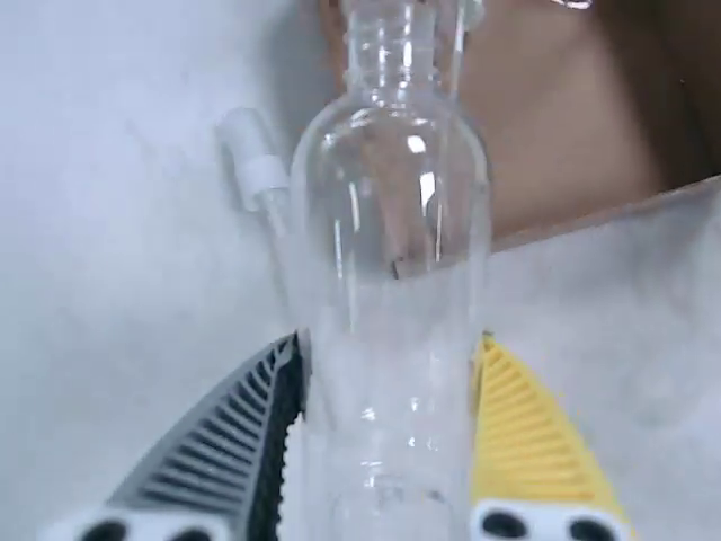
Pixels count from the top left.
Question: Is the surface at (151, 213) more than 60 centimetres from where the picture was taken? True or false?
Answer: False

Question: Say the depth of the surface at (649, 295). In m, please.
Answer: The depth is 0.212 metres.

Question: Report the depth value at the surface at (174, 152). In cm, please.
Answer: 23.5 centimetres or so.

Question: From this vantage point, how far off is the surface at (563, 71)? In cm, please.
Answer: Looks like 22.0 centimetres.

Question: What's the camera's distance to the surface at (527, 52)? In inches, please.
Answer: Looks like 8.7 inches.

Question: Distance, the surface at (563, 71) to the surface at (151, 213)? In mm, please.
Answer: Somewhere around 192 millimetres.

